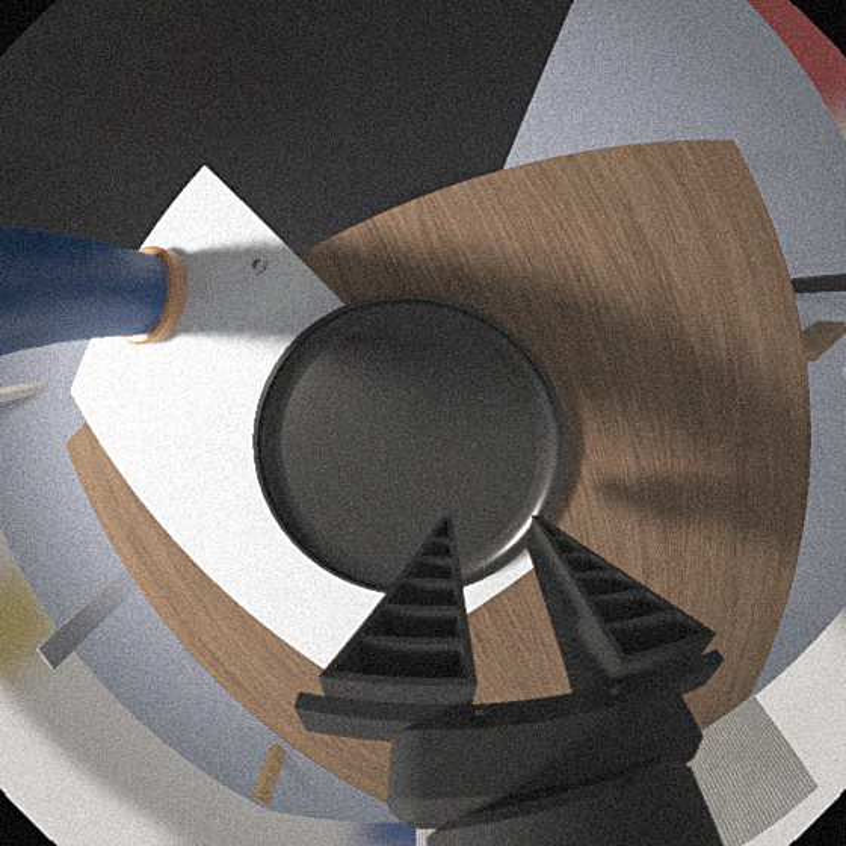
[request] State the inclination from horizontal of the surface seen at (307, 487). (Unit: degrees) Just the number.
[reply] 0
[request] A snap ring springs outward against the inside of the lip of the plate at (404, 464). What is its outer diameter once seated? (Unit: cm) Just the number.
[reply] 22.7
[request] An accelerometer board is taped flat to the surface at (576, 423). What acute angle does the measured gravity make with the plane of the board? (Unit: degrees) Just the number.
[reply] 90
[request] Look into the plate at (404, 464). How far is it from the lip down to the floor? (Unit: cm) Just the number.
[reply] 1.4
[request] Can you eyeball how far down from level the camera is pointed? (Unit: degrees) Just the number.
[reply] 78
